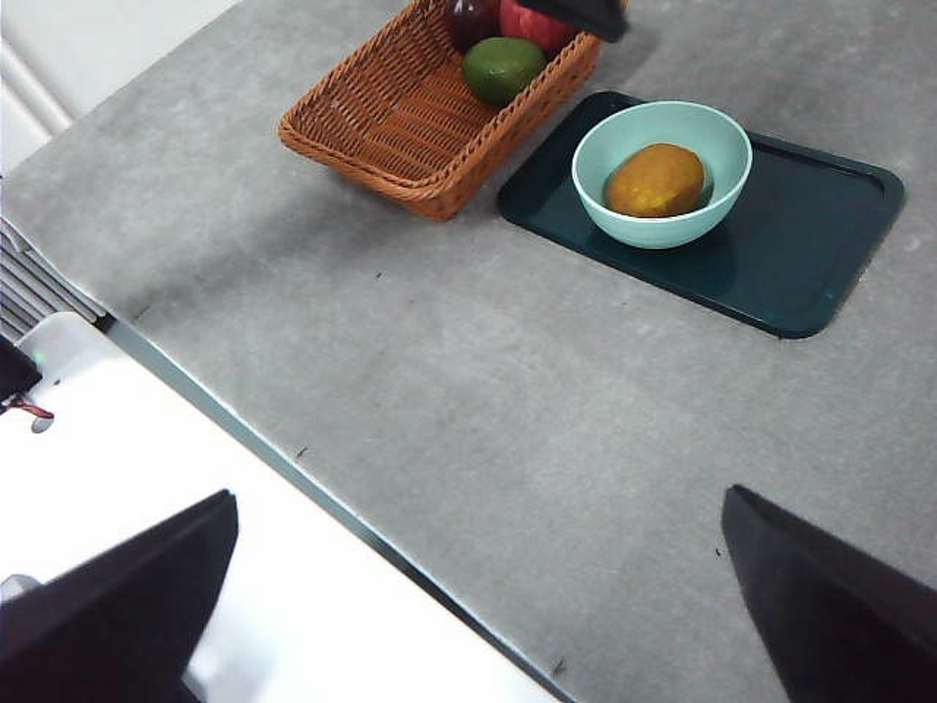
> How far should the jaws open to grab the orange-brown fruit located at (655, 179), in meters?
It measures about 0.065 meters.
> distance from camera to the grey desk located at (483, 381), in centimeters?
I'd estimate 45.6 centimeters.
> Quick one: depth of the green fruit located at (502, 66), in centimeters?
55.2 centimeters, roughly.
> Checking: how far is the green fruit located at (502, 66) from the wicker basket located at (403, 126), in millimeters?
Around 112 millimeters.
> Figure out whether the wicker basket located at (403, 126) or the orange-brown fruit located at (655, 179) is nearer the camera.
Should be the orange-brown fruit.
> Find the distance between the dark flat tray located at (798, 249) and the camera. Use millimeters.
Roughly 459 millimeters.
